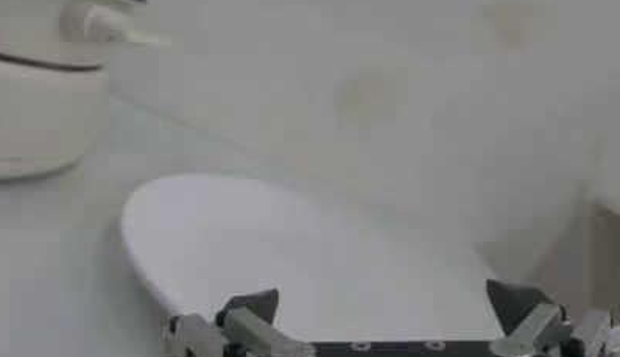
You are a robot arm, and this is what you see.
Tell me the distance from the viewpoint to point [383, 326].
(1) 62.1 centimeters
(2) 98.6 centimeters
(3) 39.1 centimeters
3
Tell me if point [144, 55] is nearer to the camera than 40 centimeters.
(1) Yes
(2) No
2
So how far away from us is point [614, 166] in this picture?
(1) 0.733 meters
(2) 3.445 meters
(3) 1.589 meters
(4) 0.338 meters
1
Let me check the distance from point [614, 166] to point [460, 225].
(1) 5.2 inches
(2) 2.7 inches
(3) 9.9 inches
3
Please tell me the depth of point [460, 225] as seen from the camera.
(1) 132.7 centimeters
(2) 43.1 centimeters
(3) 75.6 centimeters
3
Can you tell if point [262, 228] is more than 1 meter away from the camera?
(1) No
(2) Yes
1
